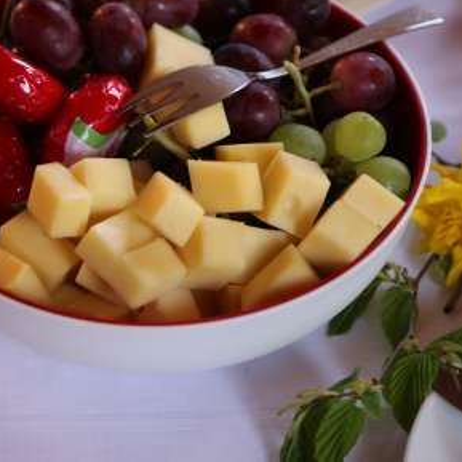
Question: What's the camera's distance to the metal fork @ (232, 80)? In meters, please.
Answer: 0.593 m

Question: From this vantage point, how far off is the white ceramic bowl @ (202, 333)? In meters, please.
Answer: 0.545 m

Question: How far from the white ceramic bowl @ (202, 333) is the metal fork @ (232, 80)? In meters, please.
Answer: 0.095 m

